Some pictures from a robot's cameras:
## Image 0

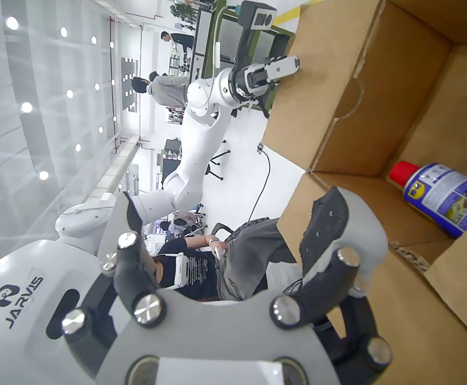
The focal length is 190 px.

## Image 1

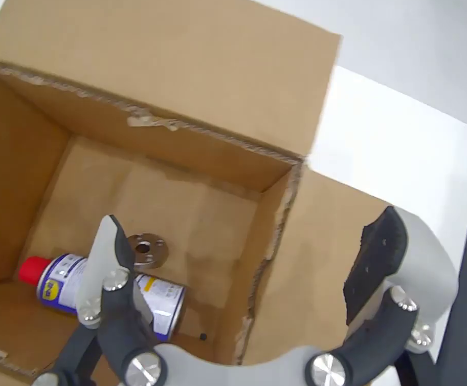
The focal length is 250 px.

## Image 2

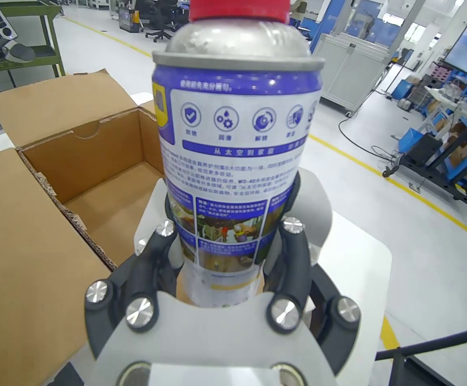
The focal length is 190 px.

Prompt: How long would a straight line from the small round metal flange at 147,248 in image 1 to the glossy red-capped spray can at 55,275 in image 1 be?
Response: Roughly 10.2 centimetres.

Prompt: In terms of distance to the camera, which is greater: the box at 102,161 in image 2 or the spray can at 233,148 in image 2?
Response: The box is the more distant one.

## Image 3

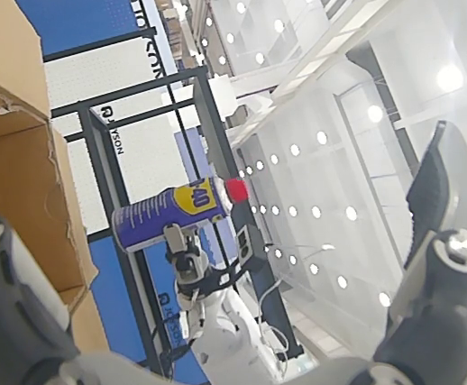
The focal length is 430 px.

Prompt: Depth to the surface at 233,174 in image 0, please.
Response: The surface at 233,174 in image 0 sits about 280.3 centimetres away.

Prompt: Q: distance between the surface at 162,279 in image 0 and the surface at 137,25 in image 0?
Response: ~698.6 centimetres

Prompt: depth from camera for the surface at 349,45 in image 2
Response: The surface at 349,45 in image 2 sits about 257.8 centimetres away.

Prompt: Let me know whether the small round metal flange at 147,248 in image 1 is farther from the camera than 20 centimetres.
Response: yep

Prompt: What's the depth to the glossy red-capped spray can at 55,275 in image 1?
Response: It's about 26.8 centimetres away.

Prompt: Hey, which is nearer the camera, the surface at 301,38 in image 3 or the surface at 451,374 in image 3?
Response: The surface at 451,374 in image 3 is closer.

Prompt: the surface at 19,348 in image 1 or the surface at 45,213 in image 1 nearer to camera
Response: The surface at 19,348 in image 1, it seems.

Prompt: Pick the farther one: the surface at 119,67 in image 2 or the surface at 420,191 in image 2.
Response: The surface at 119,67 in image 2, I'd say.

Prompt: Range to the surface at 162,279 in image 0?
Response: 100.8 centimetres from the camera.

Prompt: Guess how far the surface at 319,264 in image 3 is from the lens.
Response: 691.1 centimetres, roughly.

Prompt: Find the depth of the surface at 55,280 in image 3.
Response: Roughly 57.7 centimetres.

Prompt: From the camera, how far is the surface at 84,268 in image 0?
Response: That's 30.0 centimetres.

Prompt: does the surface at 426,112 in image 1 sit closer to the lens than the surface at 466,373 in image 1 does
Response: yep

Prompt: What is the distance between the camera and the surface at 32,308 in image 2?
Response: The surface at 32,308 in image 2 sits about 15.1 centimetres away.

